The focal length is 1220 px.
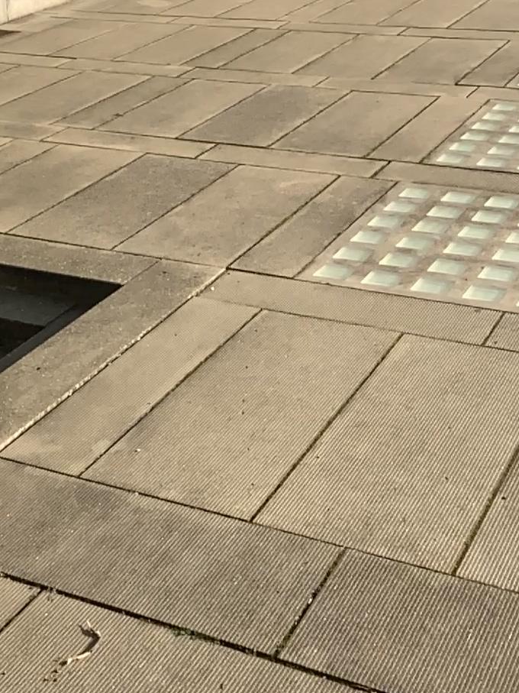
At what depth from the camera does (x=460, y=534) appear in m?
4.28

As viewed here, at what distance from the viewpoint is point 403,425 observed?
4.90m

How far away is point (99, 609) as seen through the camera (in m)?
4.01

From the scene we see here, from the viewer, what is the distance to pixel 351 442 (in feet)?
15.8

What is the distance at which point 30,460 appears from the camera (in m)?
4.87

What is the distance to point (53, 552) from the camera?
430 cm

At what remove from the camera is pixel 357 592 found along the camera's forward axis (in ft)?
13.3
